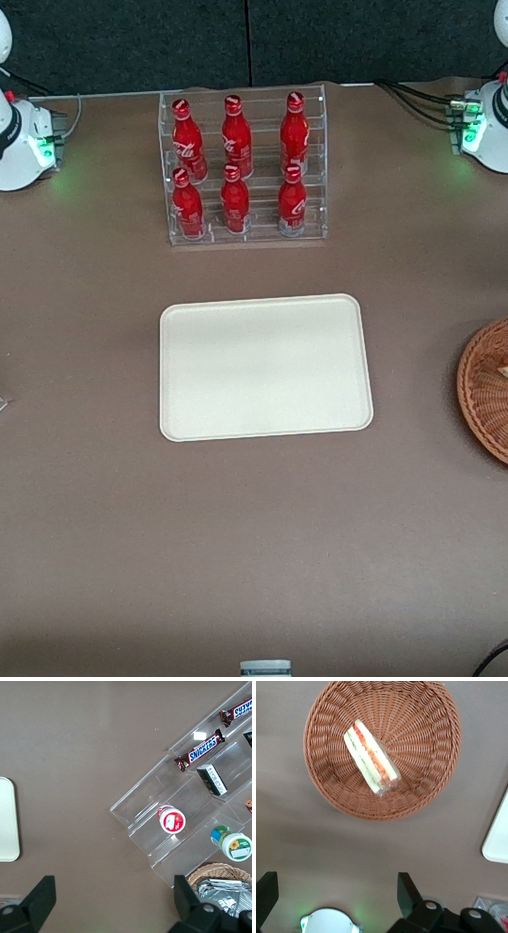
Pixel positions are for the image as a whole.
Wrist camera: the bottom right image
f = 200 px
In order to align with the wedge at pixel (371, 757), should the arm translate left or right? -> Right.
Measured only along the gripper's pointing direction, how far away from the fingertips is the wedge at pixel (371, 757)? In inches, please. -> 8.2 inches.
